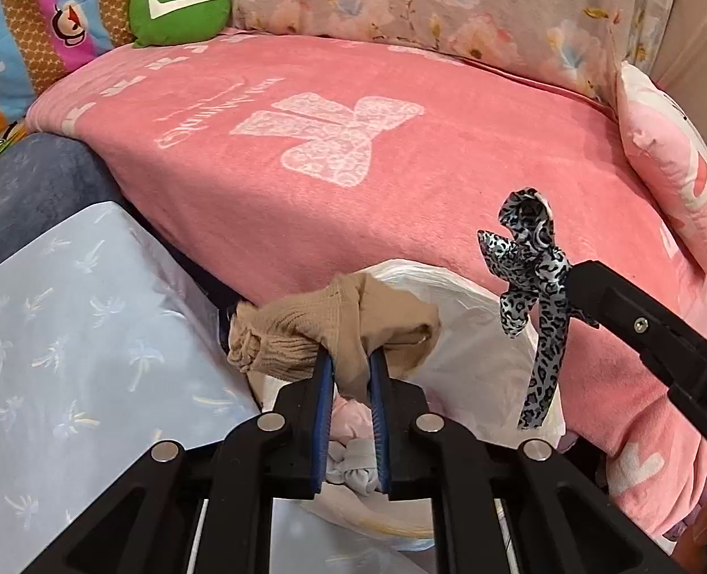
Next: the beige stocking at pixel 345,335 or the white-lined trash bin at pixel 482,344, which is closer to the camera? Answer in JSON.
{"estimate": "beige stocking"}

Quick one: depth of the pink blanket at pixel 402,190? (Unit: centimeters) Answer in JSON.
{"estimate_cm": 37.7}

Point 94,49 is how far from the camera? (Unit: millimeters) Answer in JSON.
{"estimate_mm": 650}

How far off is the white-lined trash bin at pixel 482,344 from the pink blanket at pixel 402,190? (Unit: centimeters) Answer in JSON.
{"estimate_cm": 19.0}

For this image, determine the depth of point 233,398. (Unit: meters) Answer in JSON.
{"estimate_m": 0.264}

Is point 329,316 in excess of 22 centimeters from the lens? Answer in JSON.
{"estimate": false}

